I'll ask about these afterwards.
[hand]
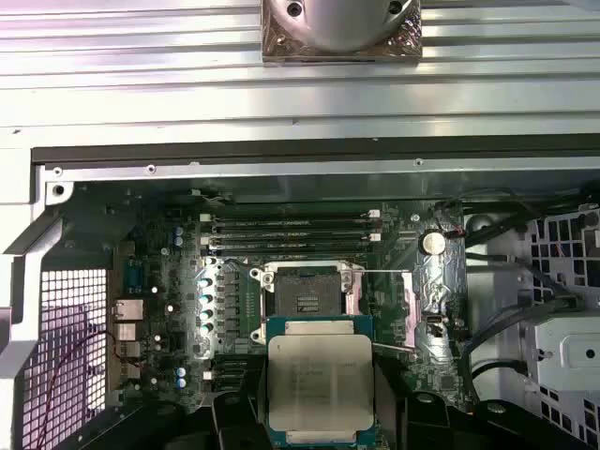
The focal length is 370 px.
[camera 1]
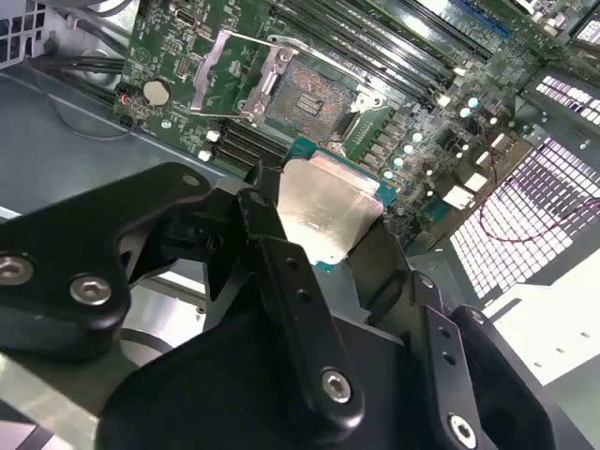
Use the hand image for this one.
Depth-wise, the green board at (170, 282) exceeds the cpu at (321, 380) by 0.19 m.
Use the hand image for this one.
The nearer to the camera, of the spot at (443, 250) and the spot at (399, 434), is the spot at (399, 434).
